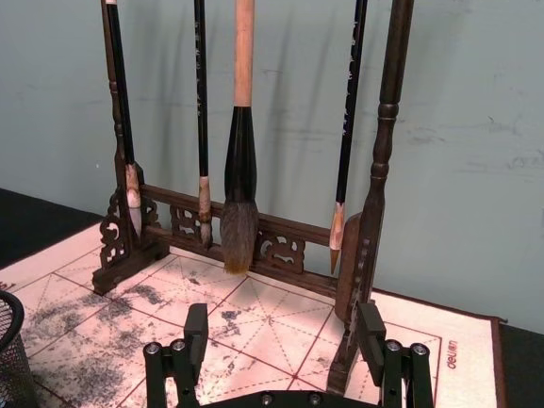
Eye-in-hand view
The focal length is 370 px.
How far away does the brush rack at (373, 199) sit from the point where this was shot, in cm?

26.2

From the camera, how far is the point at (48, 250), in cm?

45.6

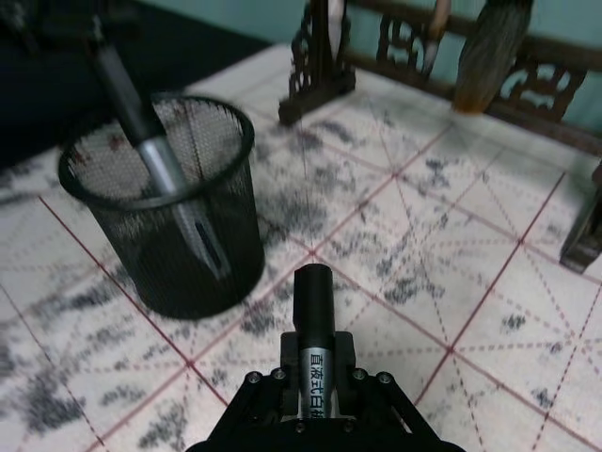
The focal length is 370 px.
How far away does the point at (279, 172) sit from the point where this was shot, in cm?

30.4

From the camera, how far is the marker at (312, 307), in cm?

15.7

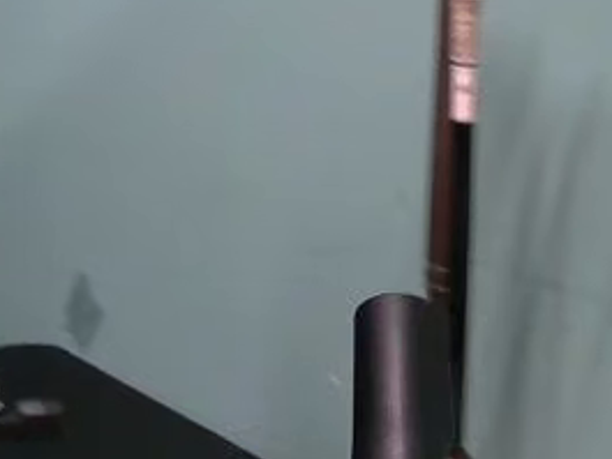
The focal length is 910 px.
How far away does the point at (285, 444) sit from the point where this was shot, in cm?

63.9

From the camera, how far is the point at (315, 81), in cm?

56.8

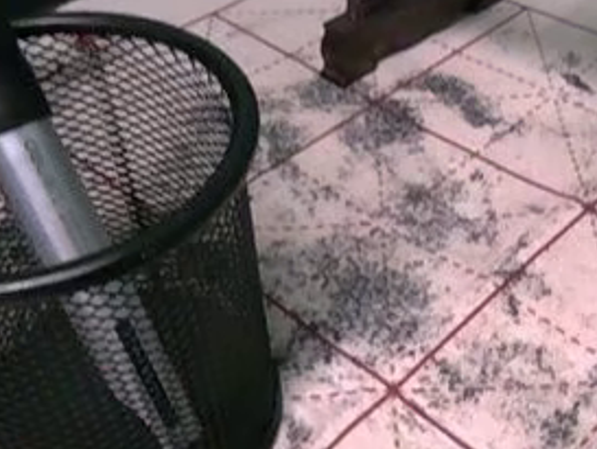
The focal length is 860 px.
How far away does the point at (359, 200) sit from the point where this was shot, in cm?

30.2

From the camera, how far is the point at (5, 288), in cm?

14.5

